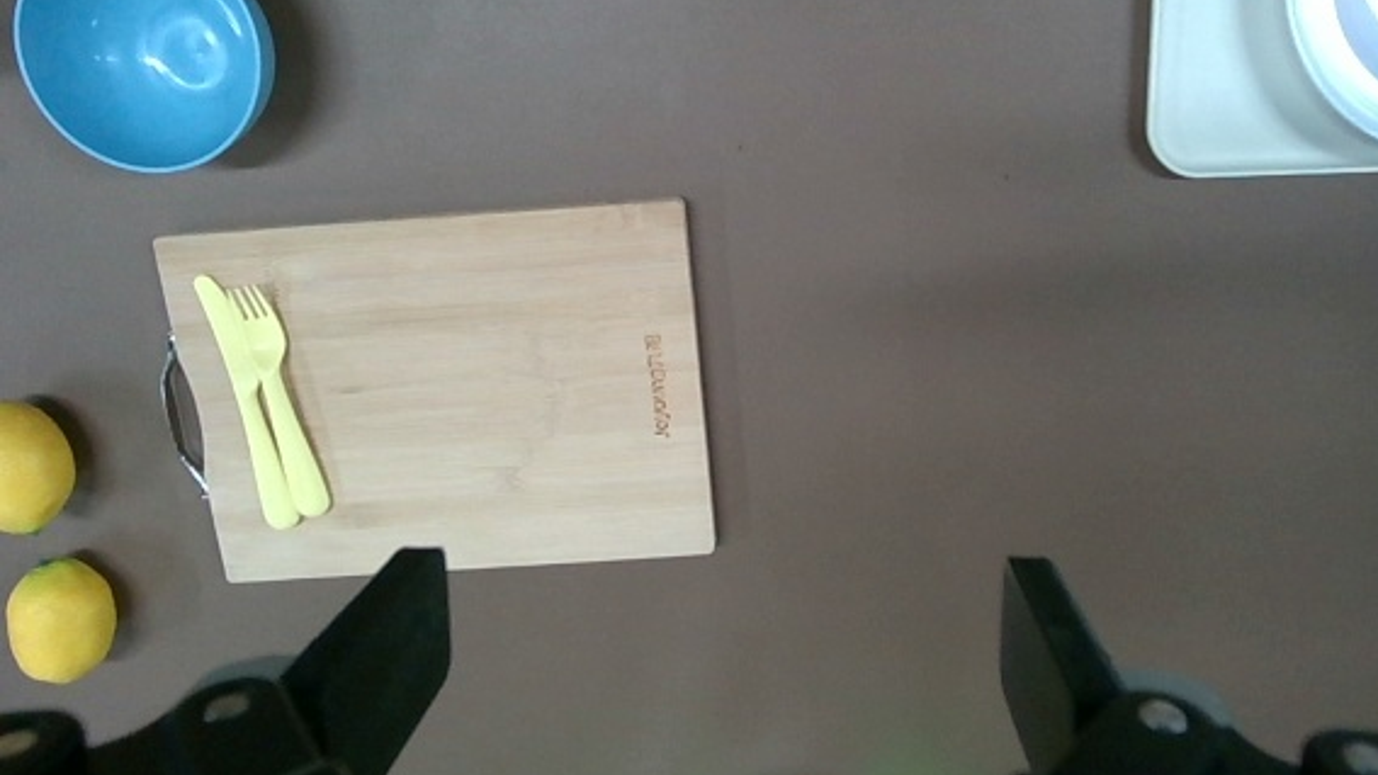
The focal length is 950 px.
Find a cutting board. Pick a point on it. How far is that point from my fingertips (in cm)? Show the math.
Where the fingertips would meet: at (726, 609), depth ≈ 16.4 cm
Cutting board: at (494, 375), depth ≈ 60.2 cm
Forward = object depth - fingertip depth = 60.2 - 16.4 = 43.8 cm
Right of the fingertips ≈ -17.6 cm
Down from the fingertips ≈ 1.6 cm
Total distance = sqrt(forward^2 + right^2 + down^2) = sqrt(43.8^2 + (-17.6)^2 + 1.6^2) = 47.2 cm
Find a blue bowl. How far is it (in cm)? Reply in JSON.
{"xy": [142, 42], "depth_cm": 55.1}
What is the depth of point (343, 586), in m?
0.642
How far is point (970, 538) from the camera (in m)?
0.642
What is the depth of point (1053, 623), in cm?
12.7
